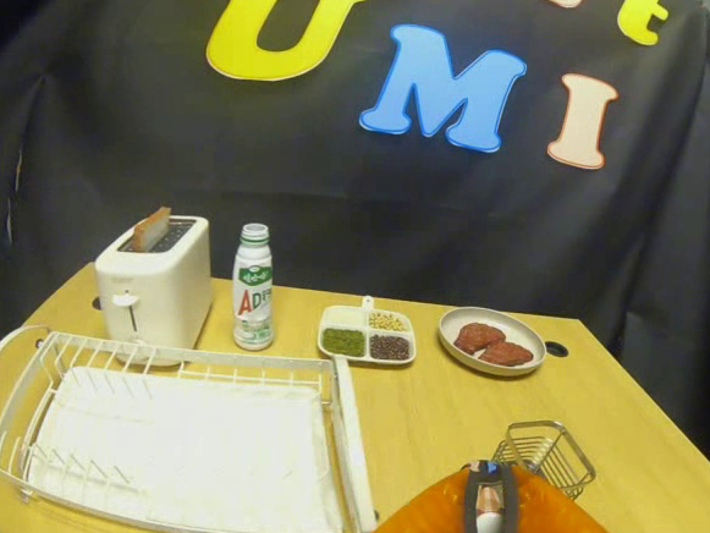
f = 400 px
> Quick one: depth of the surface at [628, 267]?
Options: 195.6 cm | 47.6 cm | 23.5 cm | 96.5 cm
96.5 cm
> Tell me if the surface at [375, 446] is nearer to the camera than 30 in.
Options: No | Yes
Yes
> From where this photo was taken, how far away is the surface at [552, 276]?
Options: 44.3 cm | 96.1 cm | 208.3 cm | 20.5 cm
96.1 cm
